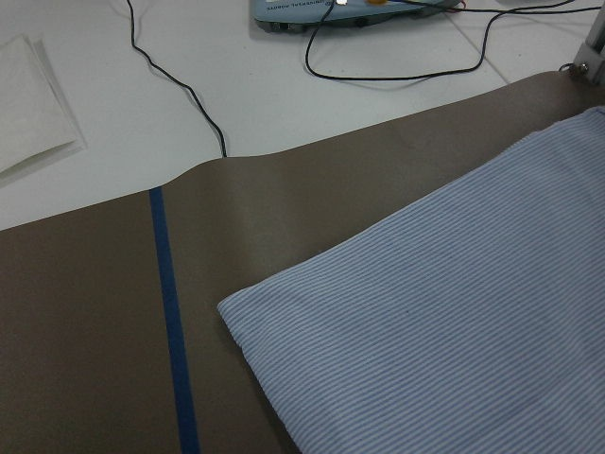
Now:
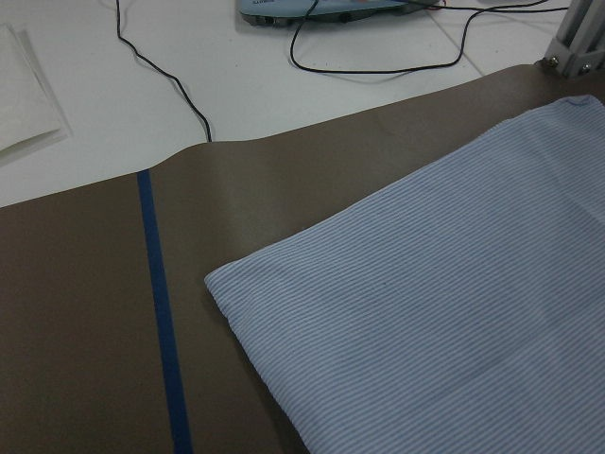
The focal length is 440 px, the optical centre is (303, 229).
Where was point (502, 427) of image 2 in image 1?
out of view
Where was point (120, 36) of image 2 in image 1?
[134, 45]
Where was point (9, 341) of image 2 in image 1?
[18, 371]
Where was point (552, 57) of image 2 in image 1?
[581, 63]
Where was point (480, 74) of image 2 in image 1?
[504, 81]
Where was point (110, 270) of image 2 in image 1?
[120, 295]
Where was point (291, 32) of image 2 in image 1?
[306, 38]
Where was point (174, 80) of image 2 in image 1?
[188, 90]
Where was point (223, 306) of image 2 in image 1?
[237, 336]
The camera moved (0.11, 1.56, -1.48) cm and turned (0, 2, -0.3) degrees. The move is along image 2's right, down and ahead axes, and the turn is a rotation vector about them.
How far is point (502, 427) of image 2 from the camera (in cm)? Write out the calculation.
Match in image 1: out of view, so can't triangulate
Estimated depth: about 23.7 cm
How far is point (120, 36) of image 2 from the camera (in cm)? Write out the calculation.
Match in image 1: (134, 45)
Lens distortion: small
With the camera's turn undone = (134, 45) rotated by (0, -2, 0.3) degrees = (117, 41)
Disparity in y = 41 - 36 = 5 px, too small to triangulate
Estimated depth: about 64.8 cm
